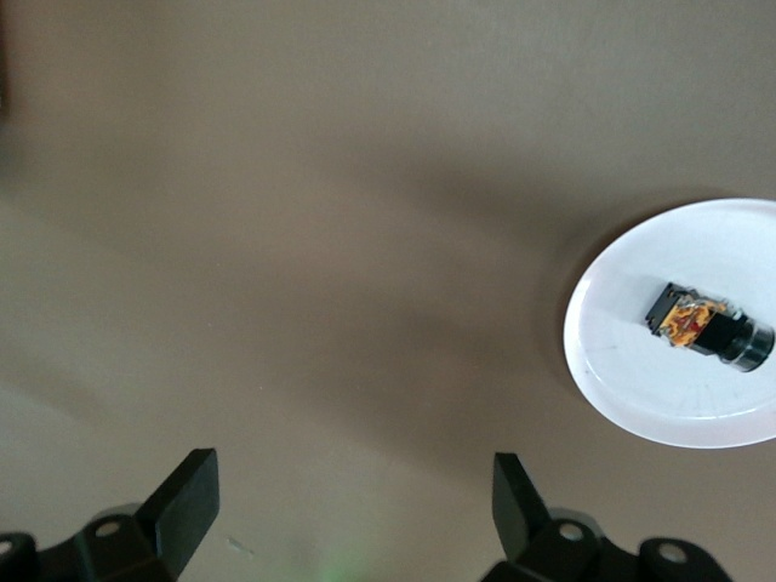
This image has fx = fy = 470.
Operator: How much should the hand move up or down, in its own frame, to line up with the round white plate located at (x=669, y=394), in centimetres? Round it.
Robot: down: 4
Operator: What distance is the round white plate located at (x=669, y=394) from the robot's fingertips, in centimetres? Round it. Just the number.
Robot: 28
